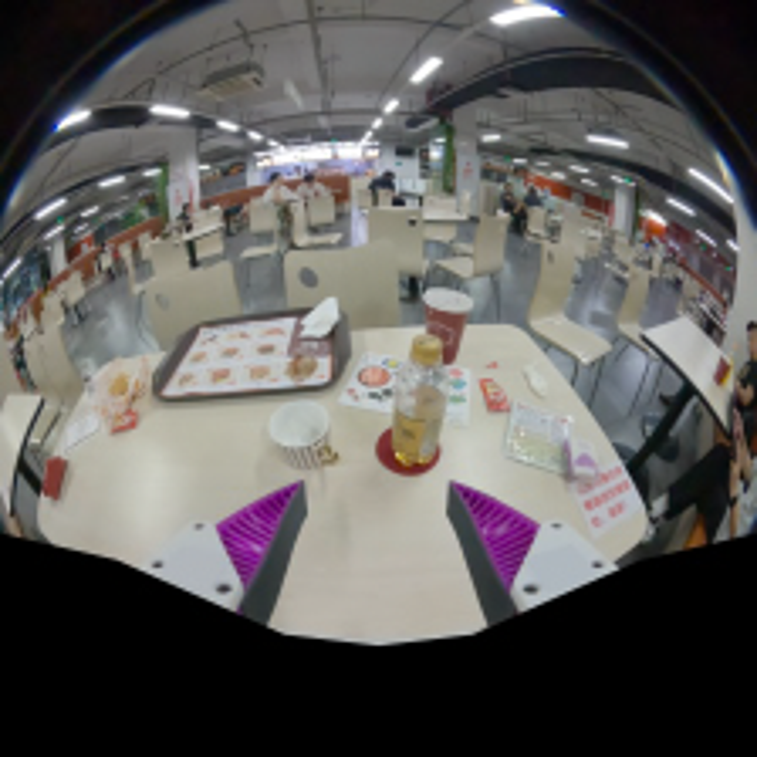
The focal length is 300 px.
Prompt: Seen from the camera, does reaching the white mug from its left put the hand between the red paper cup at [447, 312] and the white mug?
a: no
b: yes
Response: a: no

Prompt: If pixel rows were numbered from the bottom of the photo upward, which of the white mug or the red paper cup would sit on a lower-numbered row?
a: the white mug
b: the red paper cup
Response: a: the white mug

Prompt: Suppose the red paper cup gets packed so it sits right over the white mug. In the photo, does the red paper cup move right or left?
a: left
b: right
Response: a: left

